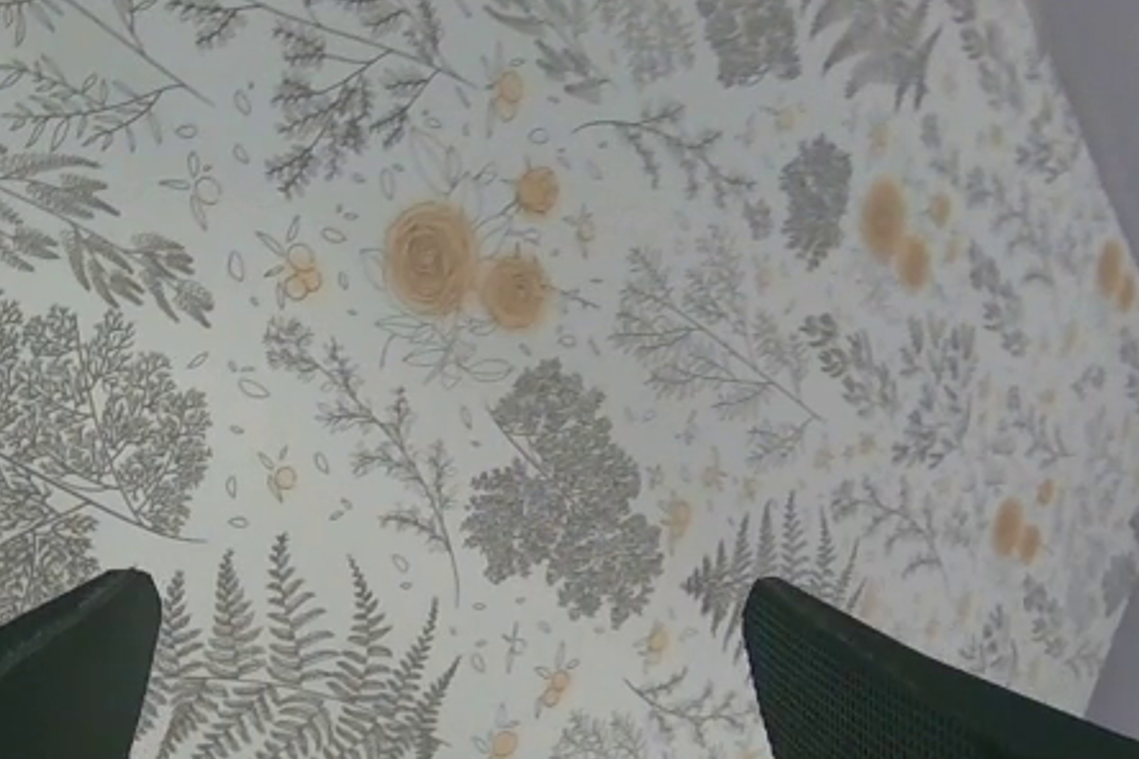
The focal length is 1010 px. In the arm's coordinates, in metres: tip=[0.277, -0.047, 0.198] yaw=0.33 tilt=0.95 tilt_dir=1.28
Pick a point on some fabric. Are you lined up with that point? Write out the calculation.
Fabric: at (463, 260)
Spot straight below the gripper: (55, 460)
Error right in the image ≈ 0.145 m
Error up in the image ≈ 0.060 m
Image right, in the arm's axes = (cos(yaw), sin(yaw)) = (cos(0.33), sin(0.33)) = (0.946, 0.324)
Image up, in the arm's axes = (-sin(yaw), cos(yaw)) = (-0.324, 0.946)
Move = error right × image right + error up × image up = 0.145 × (0.946, 0.324) + 0.060 × (-0.324, 0.946) = (0.118, 0.104) m
Target = tip + move = (0.277, -0.047) + (0.118, 0.104) = (0.395, 0.057) m
Length of the move = √(0.118² + 0.104²) = 0.157 m
Lined up (within 0.02 m)? 0.157 ≥ 0.02, so no
